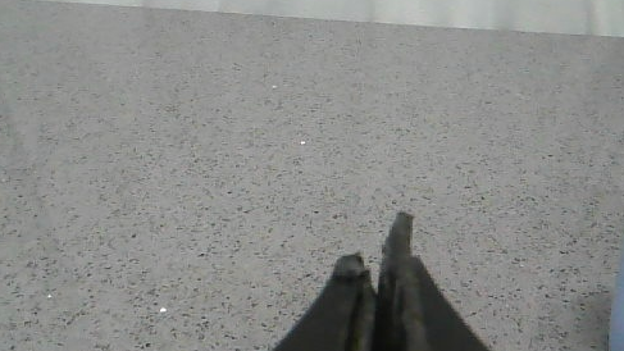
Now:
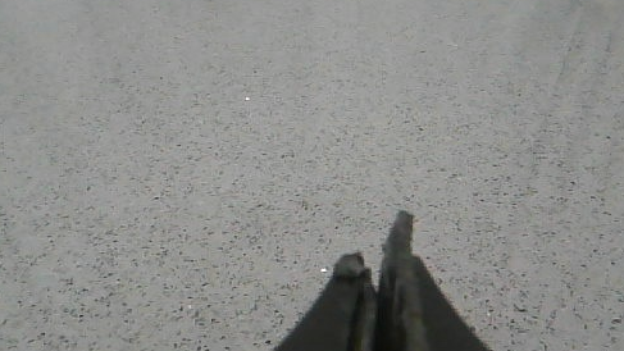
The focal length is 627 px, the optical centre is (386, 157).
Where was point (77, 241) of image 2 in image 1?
[117, 299]
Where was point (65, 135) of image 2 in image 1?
[116, 168]
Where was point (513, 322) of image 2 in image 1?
out of view
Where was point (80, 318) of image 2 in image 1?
out of view
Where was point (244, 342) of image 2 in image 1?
out of view
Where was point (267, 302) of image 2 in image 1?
out of view
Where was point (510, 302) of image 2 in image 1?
out of view
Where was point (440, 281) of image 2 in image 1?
out of view
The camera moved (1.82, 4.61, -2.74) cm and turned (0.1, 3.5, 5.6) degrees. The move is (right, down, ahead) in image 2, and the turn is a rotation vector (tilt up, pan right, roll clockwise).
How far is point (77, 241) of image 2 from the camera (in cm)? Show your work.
In image 1: (117, 299)
Lens distortion: small
Without the rotation = (117, 299) rotated by (-0.1, -3.5, -5.6) degrees = (86, 332)
Parallax in y = 332 - 241 = 91 px
Pixels from centre = 332 - 157 = 175 px
Depth = (focal length * move down - pixels from centre * move ahead) / parallax = (627 * 4.61 - 175 * (-2.74)) / 91 = (2890.47 - (-479.5)) / 91 = 3369.97 / 91 = 37.0 cm
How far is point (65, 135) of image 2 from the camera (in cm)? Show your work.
In image 1: (116, 168)
Lens distortion: small
Without the rotation = (116, 168) rotated by (-0.1, -3.5, -5.6) degrees = (72, 198)
Parallax in y = 198 - 135 = 63 px
Pixels from centre = 198 - 157 = 41 px
Depth = (focal length * move down - pixels from centre * move ahead) / parallax = (627 * 4.61 - 41 * (-2.74)) / 63 = (2890.47 - (-112.34)) / 63 = 3002.81 / 63 = 47.7 cm
